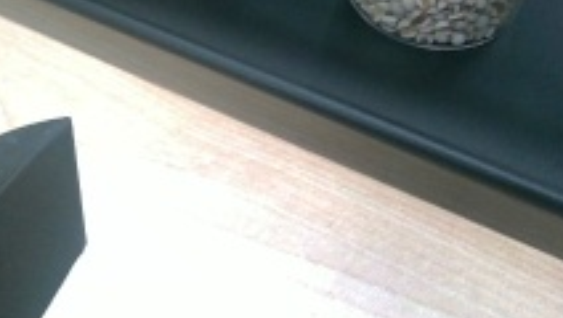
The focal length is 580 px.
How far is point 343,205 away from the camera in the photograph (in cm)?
17.5

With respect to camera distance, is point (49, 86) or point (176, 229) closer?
point (176, 229)

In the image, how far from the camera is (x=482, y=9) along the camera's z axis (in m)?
0.176

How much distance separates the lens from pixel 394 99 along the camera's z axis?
0.183m

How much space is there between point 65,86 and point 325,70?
0.291ft

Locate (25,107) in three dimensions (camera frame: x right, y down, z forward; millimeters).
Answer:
(-85, -17, 192)

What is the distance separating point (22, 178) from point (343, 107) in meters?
0.116

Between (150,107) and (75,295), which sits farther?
(150,107)

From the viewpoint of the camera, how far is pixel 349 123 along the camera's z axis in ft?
0.586

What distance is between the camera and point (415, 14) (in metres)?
0.181

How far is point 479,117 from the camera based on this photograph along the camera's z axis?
0.180 m

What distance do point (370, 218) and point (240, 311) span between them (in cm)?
4.6

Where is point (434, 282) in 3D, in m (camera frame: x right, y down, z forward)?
(0.042, 0.034, 0.163)

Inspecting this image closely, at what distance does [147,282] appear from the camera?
0.163 meters

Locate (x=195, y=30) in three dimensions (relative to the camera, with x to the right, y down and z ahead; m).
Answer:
(-0.030, -0.044, 0.196)

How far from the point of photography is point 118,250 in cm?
16.7

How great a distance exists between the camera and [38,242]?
3.24 inches

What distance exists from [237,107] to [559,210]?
10.3cm

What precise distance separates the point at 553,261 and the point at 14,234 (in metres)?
0.145

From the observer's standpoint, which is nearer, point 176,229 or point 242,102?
point 176,229

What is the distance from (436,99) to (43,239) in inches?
5.25
